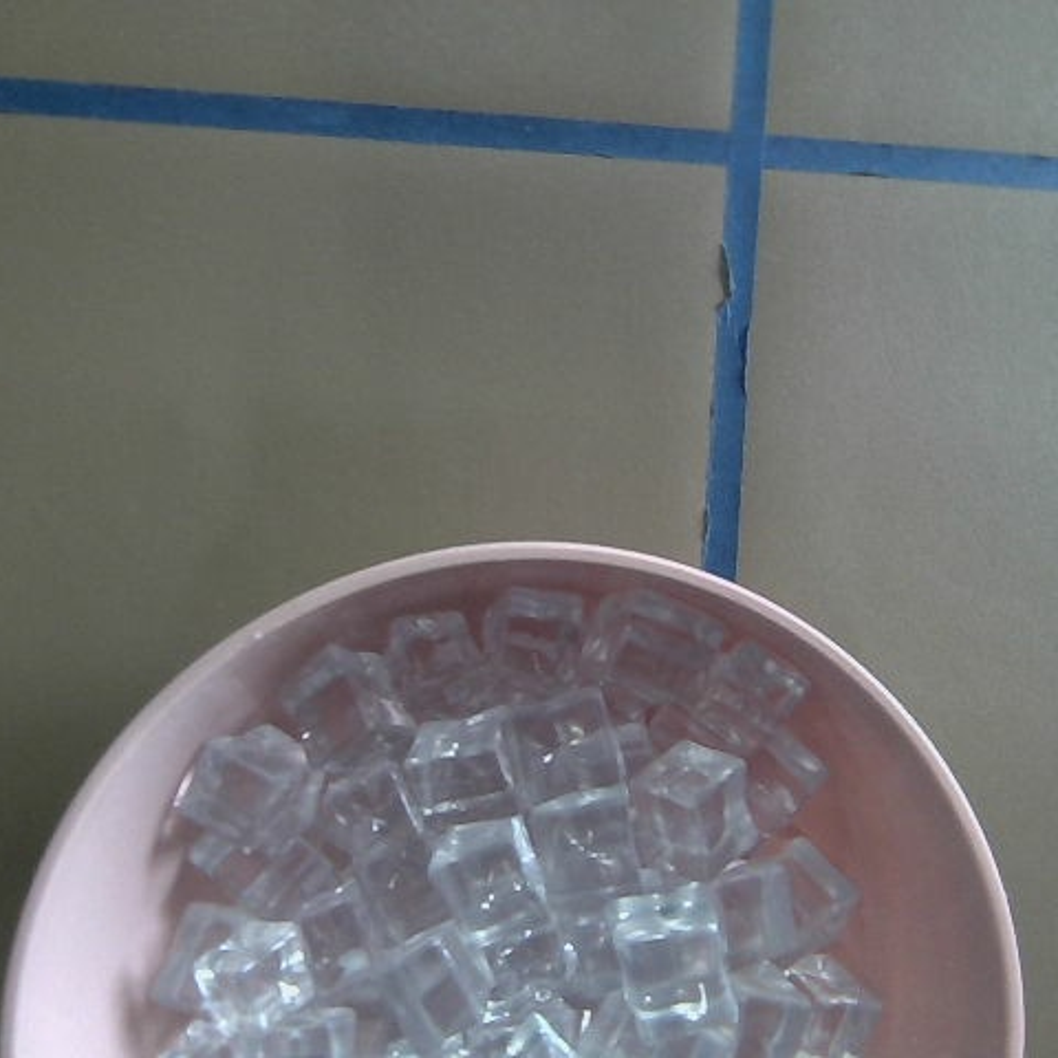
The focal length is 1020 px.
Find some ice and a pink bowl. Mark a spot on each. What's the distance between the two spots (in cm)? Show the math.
Ice: at (691, 794), depth ≈ 24.2 cm
Pink bowl: at (931, 942), depth ≈ 23.2 cm
Gap across the image ≈ 6.2 cm
Depth gap = 24.2 - 23.2 = 1.0 cm
Straight-line distance = sqrt(gap across the image^2 + depth gap^2) = sqrt(6.2^2 + 1.0^2) = 6.3 cm
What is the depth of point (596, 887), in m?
0.239
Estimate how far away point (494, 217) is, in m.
0.297
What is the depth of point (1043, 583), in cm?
30.9
